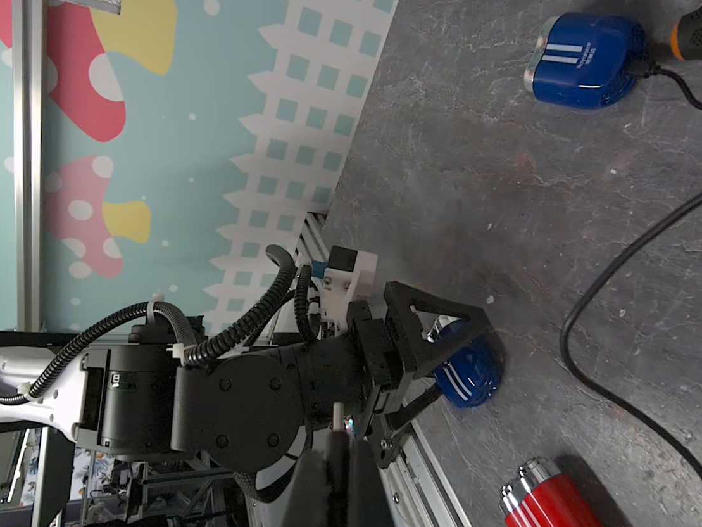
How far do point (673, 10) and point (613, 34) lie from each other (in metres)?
0.04

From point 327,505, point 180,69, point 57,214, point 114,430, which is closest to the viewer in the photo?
point 327,505

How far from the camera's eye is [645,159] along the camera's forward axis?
27.2 centimetres

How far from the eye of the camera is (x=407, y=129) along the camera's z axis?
1.652ft

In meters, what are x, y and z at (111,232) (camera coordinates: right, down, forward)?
(-0.382, -0.047, 0.654)

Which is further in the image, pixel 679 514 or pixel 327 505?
pixel 679 514

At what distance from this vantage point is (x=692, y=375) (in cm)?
24.6

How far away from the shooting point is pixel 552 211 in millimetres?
327

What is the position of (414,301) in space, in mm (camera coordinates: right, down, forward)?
(44, 24, 305)

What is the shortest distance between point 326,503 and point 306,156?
2.152ft

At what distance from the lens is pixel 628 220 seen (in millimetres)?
279

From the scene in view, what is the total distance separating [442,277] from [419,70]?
0.755 feet

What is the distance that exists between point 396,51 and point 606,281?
0.38m

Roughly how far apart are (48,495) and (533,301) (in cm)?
99.1

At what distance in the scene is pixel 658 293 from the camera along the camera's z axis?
0.26 meters

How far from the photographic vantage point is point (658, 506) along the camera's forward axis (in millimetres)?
256

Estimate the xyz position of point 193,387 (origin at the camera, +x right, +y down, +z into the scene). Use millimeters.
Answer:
(-83, 60, 221)

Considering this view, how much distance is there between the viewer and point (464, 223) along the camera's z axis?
16.02 inches

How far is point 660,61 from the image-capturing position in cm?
26.8

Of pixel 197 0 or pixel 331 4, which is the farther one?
pixel 331 4

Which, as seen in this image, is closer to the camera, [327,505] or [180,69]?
[327,505]

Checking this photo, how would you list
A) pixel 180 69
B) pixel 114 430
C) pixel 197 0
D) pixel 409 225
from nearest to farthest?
pixel 114 430
pixel 409 225
pixel 197 0
pixel 180 69

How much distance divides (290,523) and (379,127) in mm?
532
